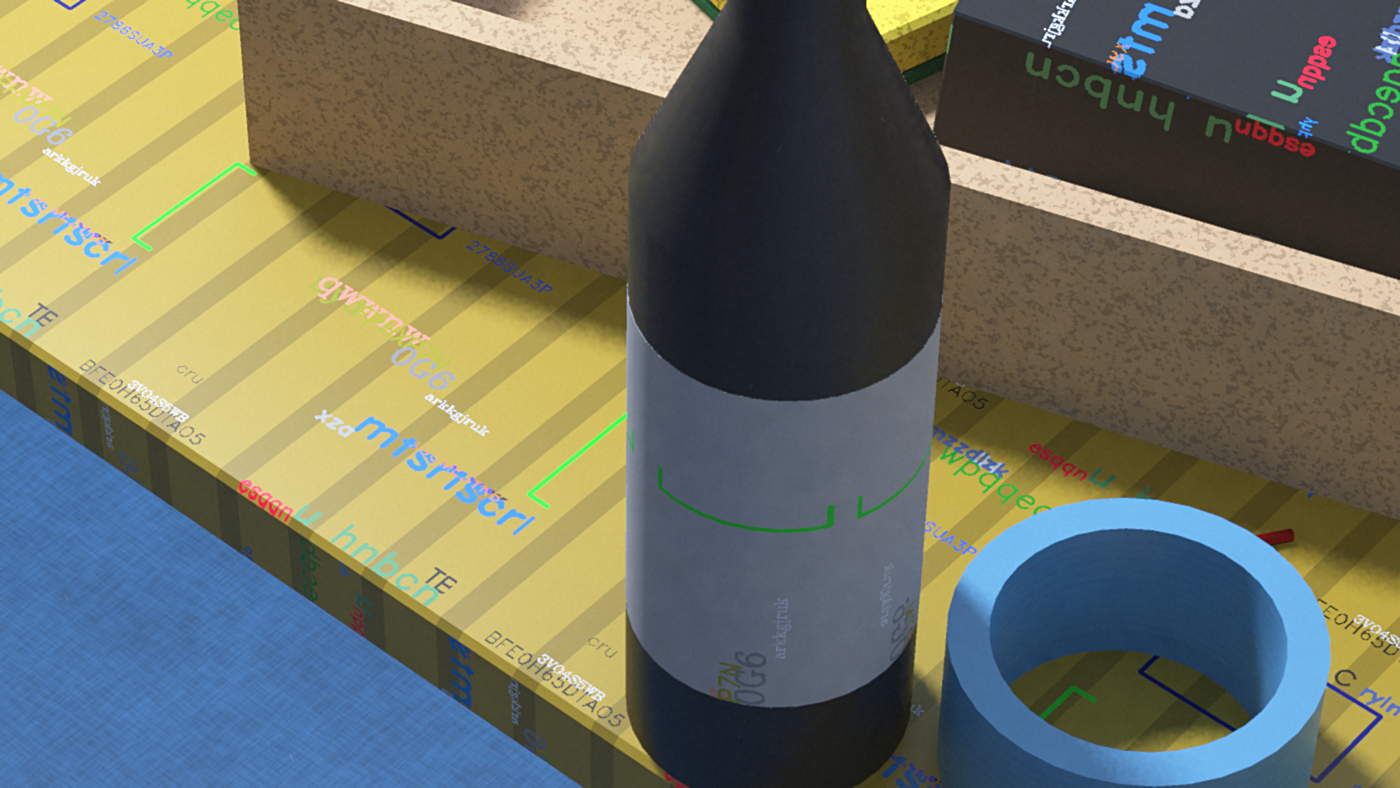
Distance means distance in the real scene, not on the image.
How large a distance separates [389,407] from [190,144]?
0.127 metres

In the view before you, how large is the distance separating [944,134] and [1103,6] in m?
0.062

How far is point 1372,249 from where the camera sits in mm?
1239

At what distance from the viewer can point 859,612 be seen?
1083mm

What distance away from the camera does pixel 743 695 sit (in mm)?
1097

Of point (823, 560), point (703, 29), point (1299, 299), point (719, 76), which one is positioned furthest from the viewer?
point (703, 29)

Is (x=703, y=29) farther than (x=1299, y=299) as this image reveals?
Yes

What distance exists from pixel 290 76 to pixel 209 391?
10.0 cm

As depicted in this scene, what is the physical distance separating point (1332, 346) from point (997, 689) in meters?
0.150

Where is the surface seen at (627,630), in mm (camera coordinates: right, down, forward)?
(-19, 61, 1127)

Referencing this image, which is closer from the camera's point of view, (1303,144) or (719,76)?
(719,76)

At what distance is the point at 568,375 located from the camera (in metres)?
1.238

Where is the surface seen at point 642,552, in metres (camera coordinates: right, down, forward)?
(-0.014, 0.040, 1.089)

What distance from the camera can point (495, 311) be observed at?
4.120ft

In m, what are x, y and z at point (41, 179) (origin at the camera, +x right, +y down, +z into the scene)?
(-0.196, -0.064, 1.292)

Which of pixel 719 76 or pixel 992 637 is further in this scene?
pixel 992 637

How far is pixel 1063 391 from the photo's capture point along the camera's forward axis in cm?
122.3

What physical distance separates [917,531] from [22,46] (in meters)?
0.387

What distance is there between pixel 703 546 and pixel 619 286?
0.697 feet

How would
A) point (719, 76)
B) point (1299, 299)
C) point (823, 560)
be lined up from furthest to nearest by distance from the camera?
1. point (1299, 299)
2. point (823, 560)
3. point (719, 76)

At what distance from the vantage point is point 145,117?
4.305 ft

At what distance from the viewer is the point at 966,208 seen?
119.1 cm

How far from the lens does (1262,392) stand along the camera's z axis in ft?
3.910
